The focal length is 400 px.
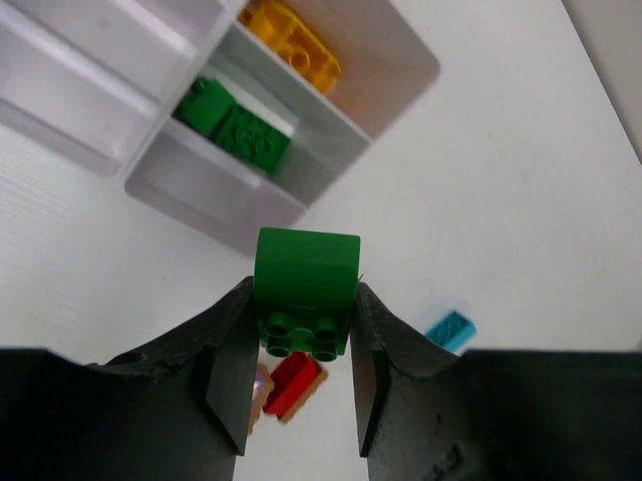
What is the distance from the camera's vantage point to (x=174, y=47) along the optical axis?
0.255m

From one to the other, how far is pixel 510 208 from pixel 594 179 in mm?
153

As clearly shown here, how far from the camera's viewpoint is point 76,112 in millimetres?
244

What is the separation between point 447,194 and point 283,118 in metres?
0.197

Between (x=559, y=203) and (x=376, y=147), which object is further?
(x=559, y=203)

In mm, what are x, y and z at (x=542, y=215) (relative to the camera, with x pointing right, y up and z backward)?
(274, 35, -485)

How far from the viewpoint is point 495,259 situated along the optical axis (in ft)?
1.542

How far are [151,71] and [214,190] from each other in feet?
0.292

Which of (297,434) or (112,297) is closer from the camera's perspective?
(112,297)

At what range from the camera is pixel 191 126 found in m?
0.254

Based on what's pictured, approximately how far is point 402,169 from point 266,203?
0.450 ft

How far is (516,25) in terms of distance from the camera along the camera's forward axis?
0.375 meters

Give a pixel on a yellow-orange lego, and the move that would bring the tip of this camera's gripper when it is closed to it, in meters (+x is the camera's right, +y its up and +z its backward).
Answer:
(291, 42), offset (-0.012, 0.137, -0.084)

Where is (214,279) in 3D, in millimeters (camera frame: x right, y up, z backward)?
(-88, -29, -323)

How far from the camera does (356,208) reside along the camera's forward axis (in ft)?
1.189

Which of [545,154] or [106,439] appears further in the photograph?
[545,154]

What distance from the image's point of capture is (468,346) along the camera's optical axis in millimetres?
500

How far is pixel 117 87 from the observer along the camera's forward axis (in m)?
0.249
